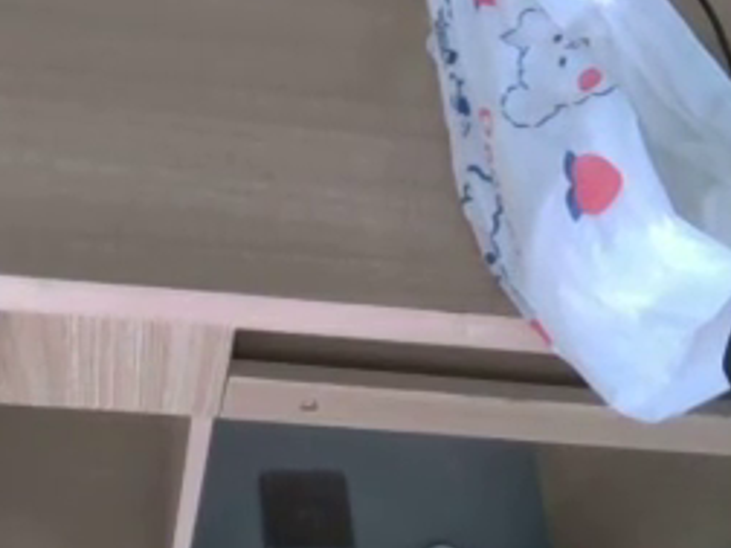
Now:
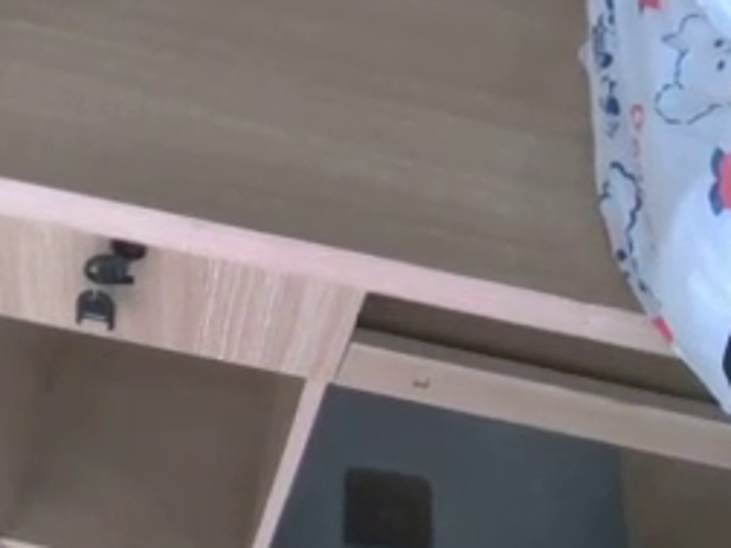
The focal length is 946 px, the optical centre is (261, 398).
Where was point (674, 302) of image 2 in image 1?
[547, 308]
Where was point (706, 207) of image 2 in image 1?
[564, 213]
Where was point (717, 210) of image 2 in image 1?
[576, 215]
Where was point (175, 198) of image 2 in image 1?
[16, 258]
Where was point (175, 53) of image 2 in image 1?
[2, 95]
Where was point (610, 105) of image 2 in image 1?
[460, 105]
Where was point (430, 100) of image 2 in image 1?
[279, 113]
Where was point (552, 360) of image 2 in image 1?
[438, 367]
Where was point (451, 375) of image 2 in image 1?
[337, 395]
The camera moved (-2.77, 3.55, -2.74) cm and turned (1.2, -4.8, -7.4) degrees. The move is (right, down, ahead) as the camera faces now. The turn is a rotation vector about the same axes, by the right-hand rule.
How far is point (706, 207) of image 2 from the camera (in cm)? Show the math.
In image 1: (564, 213)
Lens distortion: small
With the camera's turn undone = (564, 213) rotated by (-1.2, 4.8, 7.4) degrees = (674, 275)
Parallax in y = 275 − 207 = 68 px
Pixels from centre = 275 − 398 = -123 px
Depth = (focal length × move down − pixels from centre × move ahead) / parallax = (946 × 3.55 − (-123) × (-2.74)) / 68 = (3358.3 − 337.02) / 68 = 3021.28 / 68 = 44.4 cm
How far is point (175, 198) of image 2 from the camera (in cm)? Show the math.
In image 1: (16, 258)
Lens distortion: small
With the camera's turn undone = (16, 258) rotated by (-1.2, 4.8, 7.4) degrees = (118, 256)
Parallax in y = 256 − 198 = 58 px
Pixels from centre = 256 − 398 = -142 px
Depth = (focal length × move down − pixels from centre × move ahead) / parallax = (946 × 3.55 − (-142) × (-2.74)) / 58 = (3358.3 − 389.08) / 58 = 2969.22 / 58 = 51.2 cm
